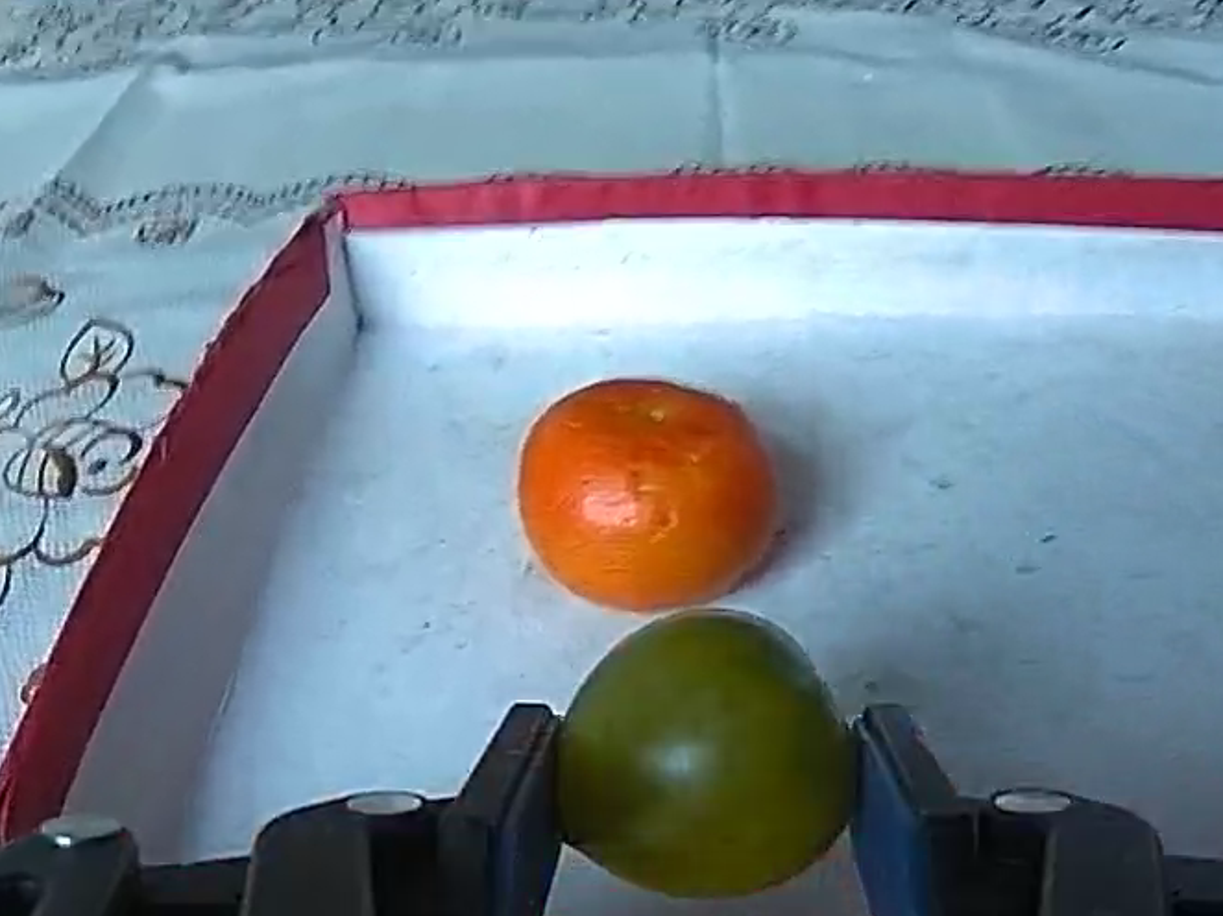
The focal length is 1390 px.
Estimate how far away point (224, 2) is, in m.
0.535
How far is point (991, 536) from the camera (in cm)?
25.2
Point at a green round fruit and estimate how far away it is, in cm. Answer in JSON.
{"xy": [704, 758], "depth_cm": 13.7}
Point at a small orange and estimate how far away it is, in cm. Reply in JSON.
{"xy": [643, 482], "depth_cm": 22.2}
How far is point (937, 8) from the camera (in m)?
0.507
